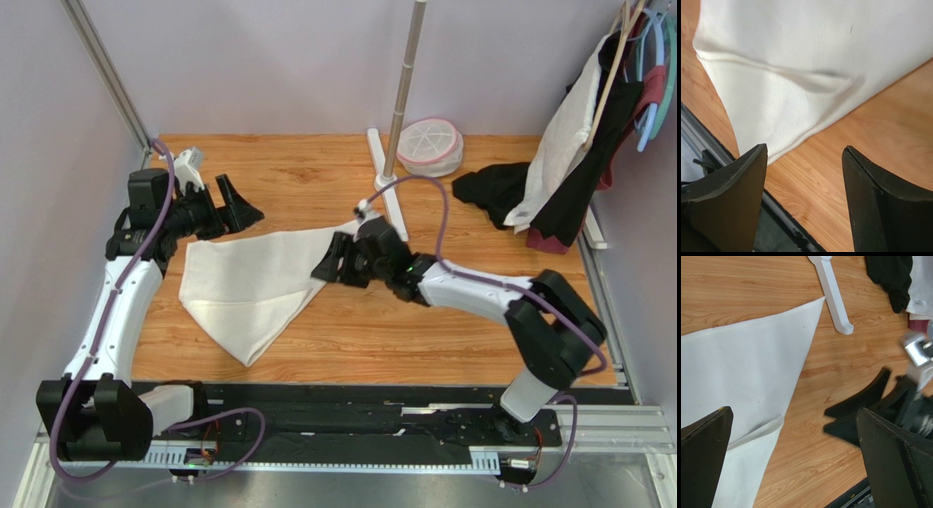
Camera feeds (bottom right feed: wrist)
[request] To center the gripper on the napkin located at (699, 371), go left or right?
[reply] left
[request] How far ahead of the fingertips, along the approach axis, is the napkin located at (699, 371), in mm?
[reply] It's 146 millimetres.
